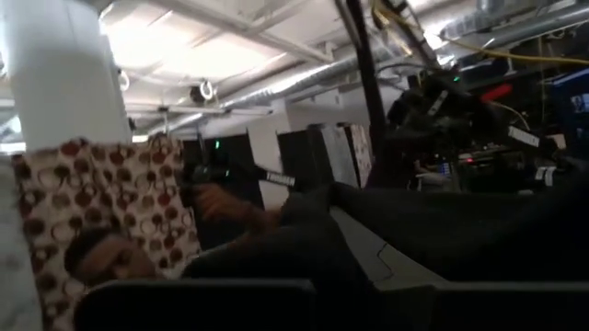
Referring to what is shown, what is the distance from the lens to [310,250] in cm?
7.1

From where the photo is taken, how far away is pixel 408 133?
0.48 m

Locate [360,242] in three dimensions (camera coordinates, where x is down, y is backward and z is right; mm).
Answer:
(19, -75, 16)

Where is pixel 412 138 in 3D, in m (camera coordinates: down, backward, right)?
(-0.045, -0.478, 0.188)

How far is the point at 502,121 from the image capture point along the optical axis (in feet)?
1.80

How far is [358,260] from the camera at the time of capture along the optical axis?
0.221ft

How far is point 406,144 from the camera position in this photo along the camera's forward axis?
1.572 feet

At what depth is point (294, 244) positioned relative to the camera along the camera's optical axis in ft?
0.24

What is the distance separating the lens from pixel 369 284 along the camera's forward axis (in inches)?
2.37

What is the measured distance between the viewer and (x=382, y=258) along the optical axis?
0.217ft

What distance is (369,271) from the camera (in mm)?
62

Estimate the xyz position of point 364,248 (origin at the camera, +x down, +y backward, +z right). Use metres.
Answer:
(0.020, -0.071, 0.017)
